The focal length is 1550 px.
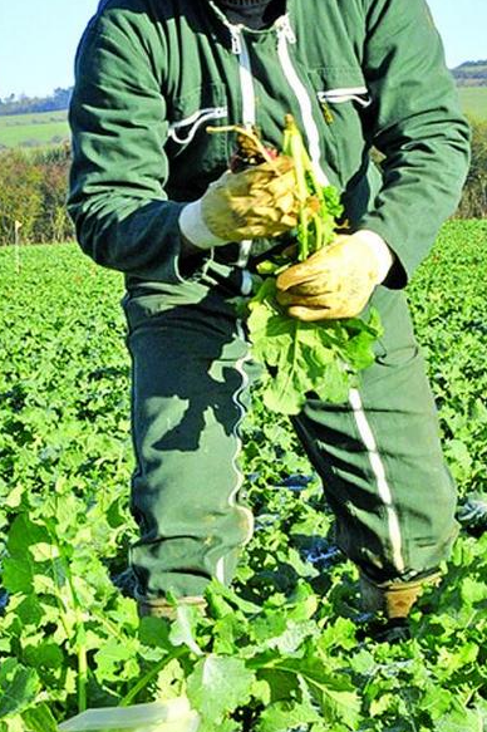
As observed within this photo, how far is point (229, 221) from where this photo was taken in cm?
343

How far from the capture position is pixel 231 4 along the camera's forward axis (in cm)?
387

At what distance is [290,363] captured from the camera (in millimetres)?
3684

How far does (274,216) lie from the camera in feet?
11.1

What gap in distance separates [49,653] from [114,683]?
178mm

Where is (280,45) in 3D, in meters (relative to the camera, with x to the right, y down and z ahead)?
(0.09, -0.80, 3.85)

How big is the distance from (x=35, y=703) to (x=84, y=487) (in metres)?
4.48

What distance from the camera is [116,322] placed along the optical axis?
18453 millimetres

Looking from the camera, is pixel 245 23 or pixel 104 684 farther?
pixel 245 23

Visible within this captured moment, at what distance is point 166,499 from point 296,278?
0.75 metres

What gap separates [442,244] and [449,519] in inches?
1222

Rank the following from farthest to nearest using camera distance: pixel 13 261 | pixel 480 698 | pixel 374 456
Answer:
pixel 13 261, pixel 374 456, pixel 480 698

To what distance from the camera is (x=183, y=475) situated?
3.89 meters

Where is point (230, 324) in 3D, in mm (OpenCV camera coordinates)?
(-34, -107, 3997)

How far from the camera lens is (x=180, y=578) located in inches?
154

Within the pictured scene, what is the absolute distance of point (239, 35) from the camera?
12.6 feet

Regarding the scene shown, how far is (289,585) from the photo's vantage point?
4974mm

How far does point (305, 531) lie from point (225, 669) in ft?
9.68

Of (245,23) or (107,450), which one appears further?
(107,450)

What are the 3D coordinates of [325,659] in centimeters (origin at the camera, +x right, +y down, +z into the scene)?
(19, 69, 362)

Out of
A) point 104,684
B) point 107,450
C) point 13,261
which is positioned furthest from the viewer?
point 13,261

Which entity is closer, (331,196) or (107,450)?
(331,196)

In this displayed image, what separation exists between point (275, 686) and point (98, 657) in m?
0.42
